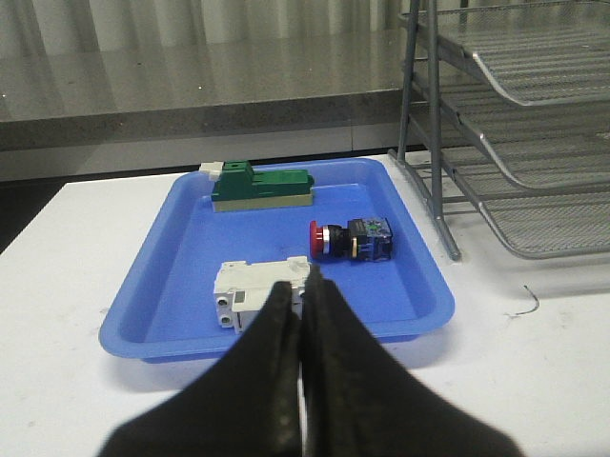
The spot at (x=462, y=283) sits 0.408 meters from the camera.
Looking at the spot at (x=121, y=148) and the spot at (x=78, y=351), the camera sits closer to the spot at (x=78, y=351).
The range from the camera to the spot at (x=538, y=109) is 0.350 meters.
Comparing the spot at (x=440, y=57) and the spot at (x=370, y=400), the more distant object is the spot at (x=440, y=57).
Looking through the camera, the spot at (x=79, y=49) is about 1.231 meters away.
